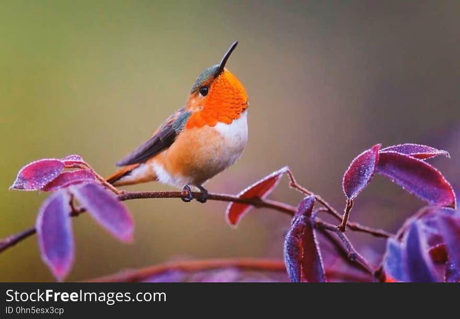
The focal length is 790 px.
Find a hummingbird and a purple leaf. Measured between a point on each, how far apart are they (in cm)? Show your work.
Hummingbird: pixel (194, 137), depth ≈ 36.1 cm
Purple leaf: pixel (56, 234), depth ≈ 28.0 cm
Offset in the image plane ≈ 5.8 cm
Depth offset = 36.1 − 28.0 = 8.1 cm
Straight-line distance = √(offset in the image plane² + depth offset²) = √(5.8² + 8.1²) = 10.0 cm
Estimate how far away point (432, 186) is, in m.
0.259
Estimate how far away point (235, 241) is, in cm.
47.9
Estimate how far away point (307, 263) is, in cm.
27.3
